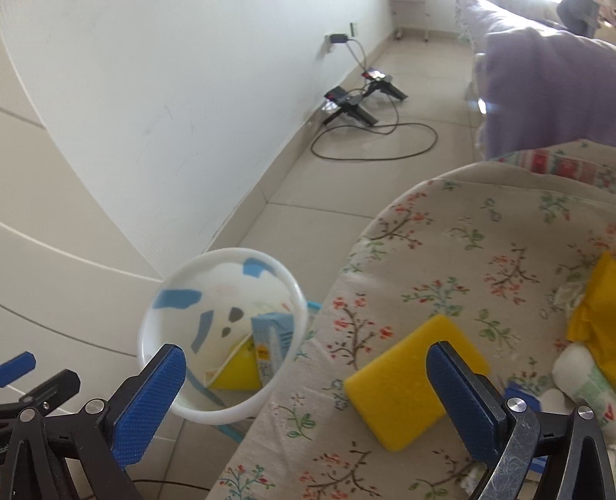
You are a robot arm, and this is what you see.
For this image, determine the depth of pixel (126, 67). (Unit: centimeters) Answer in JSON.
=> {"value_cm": 30.8}
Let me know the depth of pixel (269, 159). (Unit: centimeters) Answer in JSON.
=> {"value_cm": 77.5}
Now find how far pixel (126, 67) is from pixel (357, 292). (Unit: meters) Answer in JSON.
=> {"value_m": 0.515}
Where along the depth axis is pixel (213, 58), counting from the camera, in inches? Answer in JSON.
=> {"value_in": 18.7}
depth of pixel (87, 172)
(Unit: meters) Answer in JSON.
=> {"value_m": 0.319}
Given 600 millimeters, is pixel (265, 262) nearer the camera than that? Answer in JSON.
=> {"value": true}
